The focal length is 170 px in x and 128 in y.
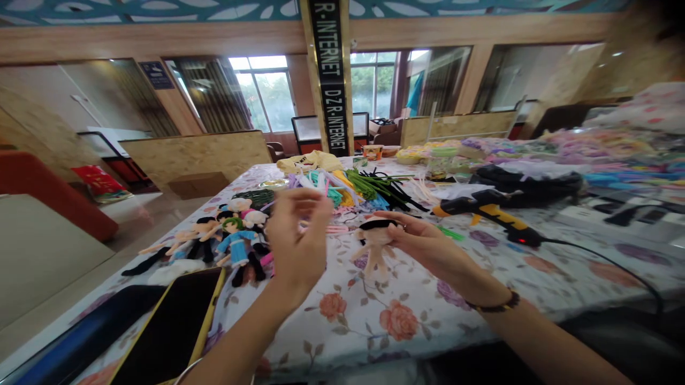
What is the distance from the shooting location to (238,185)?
2.701 feet

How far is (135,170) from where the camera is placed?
9.826 ft

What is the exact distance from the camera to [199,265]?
1.076 feet

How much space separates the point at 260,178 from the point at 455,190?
2.837 ft

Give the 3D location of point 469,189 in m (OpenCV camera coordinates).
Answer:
(0.356, -0.020, 0.455)

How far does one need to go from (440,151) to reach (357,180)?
0.341 meters

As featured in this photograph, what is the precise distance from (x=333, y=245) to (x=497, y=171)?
49.5cm

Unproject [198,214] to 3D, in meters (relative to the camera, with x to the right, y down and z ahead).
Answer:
(-0.464, 0.085, 0.579)

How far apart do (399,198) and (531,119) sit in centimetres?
410.2

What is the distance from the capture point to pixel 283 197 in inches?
5.94

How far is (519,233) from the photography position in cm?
32.7

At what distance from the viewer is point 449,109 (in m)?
2.621

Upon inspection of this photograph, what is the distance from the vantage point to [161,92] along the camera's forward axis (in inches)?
74.57

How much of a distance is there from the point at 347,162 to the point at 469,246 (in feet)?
2.884

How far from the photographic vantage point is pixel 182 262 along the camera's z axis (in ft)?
1.058

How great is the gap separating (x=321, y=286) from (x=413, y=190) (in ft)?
1.622

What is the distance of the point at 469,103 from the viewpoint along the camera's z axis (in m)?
2.332

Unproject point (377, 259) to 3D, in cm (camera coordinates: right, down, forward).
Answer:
(6.3, 12.9, 25.8)
